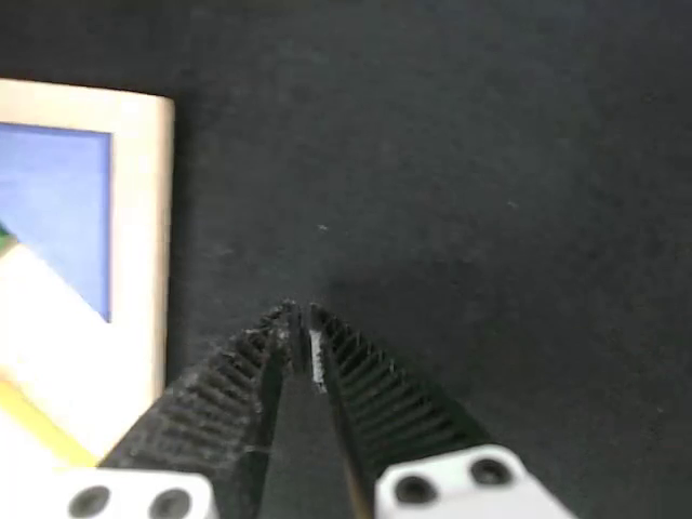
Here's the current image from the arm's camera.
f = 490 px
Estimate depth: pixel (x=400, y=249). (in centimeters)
Around 13.3 centimeters
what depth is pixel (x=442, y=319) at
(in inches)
Around 5.4 inches
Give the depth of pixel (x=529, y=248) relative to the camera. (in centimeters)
Around 13.4 centimeters
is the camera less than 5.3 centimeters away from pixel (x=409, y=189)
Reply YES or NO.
NO
